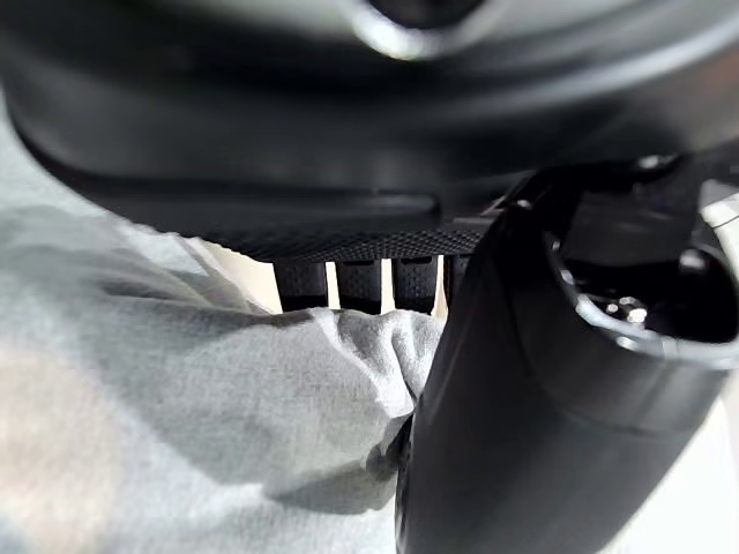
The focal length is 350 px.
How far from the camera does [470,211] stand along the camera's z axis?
0.211ft

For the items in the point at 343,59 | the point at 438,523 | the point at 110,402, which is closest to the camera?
the point at 343,59

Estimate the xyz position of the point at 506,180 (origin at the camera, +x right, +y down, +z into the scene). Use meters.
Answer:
(0.020, -0.018, 0.058)

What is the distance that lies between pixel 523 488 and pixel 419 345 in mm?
55

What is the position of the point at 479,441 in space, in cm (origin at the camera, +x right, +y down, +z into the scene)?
(1.6, 2.6, 6.1)

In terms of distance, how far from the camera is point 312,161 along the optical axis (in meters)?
0.055

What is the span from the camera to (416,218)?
6.6cm

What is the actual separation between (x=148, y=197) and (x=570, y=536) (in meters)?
0.096

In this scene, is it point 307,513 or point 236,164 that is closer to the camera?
point 236,164

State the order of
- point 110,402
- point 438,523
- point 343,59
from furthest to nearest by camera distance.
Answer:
point 110,402
point 438,523
point 343,59

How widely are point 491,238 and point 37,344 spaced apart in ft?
0.408

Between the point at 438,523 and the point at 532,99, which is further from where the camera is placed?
the point at 438,523

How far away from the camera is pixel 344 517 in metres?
0.082

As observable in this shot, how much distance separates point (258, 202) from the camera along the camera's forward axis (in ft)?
0.210

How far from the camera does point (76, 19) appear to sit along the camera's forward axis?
1.62 inches

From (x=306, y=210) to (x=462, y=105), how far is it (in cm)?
3.2

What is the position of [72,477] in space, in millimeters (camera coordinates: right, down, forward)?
(-76, 45, 84)

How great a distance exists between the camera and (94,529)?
0.266ft

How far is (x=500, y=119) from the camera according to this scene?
0.162 feet

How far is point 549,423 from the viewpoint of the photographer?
0.052 meters
